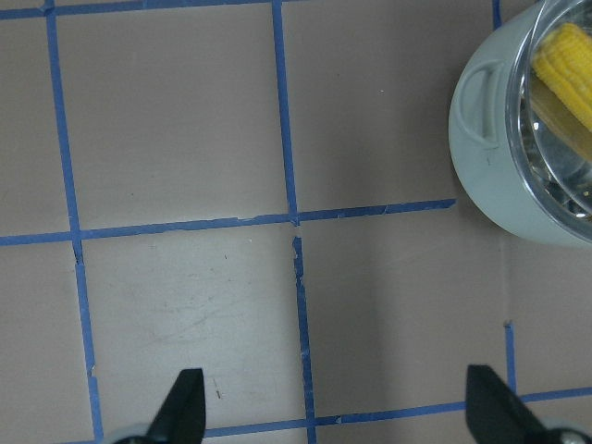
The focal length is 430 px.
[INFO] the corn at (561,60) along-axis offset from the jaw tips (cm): 25
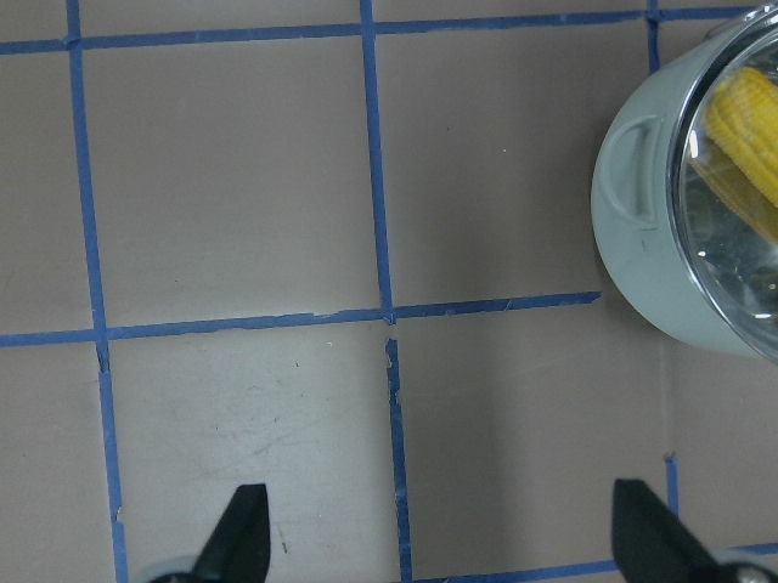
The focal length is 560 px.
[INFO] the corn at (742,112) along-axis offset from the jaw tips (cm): 25
